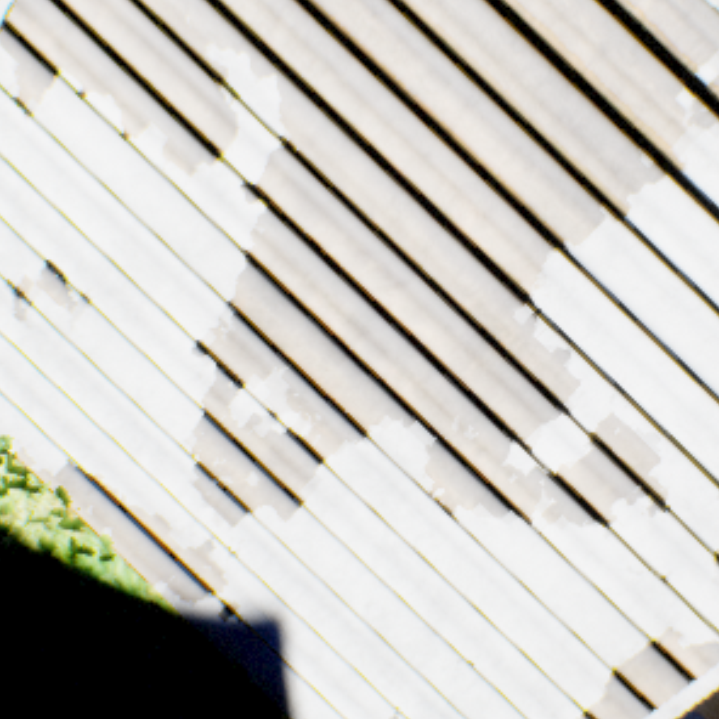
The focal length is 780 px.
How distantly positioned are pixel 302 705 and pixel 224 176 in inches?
98.0

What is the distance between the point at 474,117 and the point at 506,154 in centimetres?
18

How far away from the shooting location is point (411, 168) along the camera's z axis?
3.02 meters

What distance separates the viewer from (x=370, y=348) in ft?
10.7

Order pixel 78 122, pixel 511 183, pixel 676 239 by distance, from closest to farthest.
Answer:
pixel 676 239 < pixel 511 183 < pixel 78 122

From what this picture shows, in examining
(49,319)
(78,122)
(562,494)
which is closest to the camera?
(562,494)

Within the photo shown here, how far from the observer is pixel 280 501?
3600mm

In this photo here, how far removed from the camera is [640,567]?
301 centimetres

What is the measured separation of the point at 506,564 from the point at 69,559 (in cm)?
205

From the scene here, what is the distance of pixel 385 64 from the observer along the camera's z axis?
298 centimetres

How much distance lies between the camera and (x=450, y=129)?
115 inches

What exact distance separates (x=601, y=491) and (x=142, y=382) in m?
2.11

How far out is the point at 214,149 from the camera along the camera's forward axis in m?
3.33

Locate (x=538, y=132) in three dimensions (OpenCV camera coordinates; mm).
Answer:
(667, -831, 2807)

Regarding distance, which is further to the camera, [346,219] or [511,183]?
[346,219]

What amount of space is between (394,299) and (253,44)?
3.67ft

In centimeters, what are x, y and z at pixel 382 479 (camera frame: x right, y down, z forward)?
(12, 52, 337)

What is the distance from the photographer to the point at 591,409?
9.67 feet

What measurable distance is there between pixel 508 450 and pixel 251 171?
5.06 feet

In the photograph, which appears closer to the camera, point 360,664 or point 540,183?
point 540,183

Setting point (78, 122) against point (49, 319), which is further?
point (49, 319)

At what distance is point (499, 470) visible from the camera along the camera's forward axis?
3.15 meters

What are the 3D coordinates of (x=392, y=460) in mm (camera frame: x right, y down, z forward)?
(160, 435, 3337)
